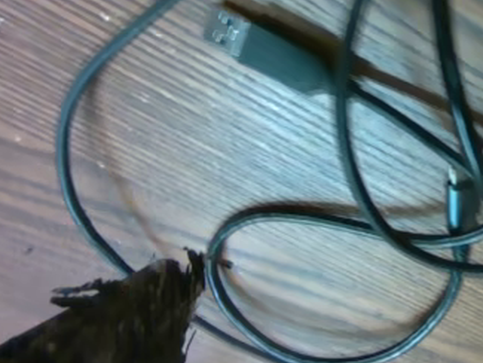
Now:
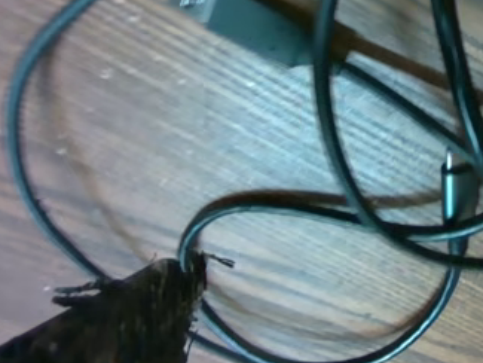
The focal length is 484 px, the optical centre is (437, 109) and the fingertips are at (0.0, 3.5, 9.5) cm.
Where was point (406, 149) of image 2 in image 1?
[415, 166]
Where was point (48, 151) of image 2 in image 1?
[91, 165]
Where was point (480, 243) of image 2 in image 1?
out of view
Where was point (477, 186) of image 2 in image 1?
[478, 200]
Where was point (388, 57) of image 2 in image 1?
[398, 84]
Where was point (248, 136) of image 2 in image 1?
[272, 153]
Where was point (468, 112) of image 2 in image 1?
[470, 136]
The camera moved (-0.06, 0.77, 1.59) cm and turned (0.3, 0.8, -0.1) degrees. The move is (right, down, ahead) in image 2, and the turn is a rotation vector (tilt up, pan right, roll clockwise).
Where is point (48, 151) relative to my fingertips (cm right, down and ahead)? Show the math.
Same point in image 1: (91, 165)
Lens distortion: small
Without the rotation = (91, 165) rotated by (-0.3, -0.8, 0.1) degrees = (80, 168)
Shift in x = 80 − 48 = 32 px
Pixels from centre = 80 − 437 = -357 px
Depth = (focal length × move right − pixels from centre × move ahead) ÷ shift = (484 × (-0.06) − (-357) × 1.59) ÷ 32 = (-29.04 − (-567.63)) ÷ 32 = 538.59 ÷ 32 = 16.8 cm
Right of the camera ≈ -13.7 cm
Down from the camera ≈ 1.5 cm
From the fingertips = (right, down, depth) − fingertips = (-13.7, 1.5, 16.8) − (0.0, 3.5, 9.5) = (-13.7, -2.0, 7.3) cm
Between the fingers? no
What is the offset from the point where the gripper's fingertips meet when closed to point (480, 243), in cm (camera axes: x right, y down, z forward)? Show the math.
Same point in image 1: out of view, so can't triangulate
Estimated depth ≈ 16.7 cm
Right of the camera = (x − centre x) × depth ÷ focal length = (480 − 437) × 16.7 ÷ 484 = 1.5 cm
Down from the camera = (y − centre y) × depth ÷ focal length = (243 − 109) × 16.7 ÷ 484 = 4.6 cm
From the fingertips = (right, down, depth) − fingertips = (1.5, 4.6, 16.7) − (0.0, 3.5, 9.5) = (1.5, 1.1, 7.2) cm
Between the fingers? no
